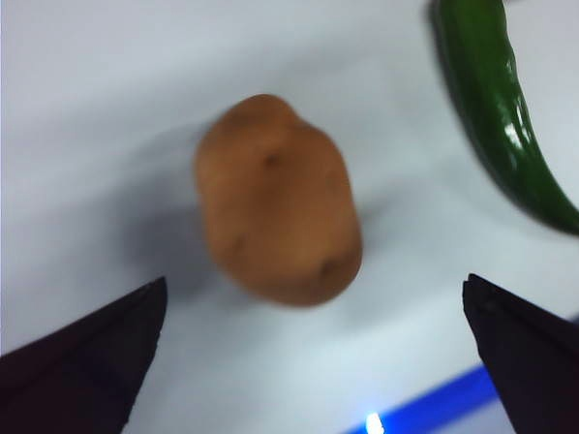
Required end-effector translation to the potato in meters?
left 0.014, up 0.004, forward 0.045

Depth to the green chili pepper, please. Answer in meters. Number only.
0.220

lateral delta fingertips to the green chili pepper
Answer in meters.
right 0.075

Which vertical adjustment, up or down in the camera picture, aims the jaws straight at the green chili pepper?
up

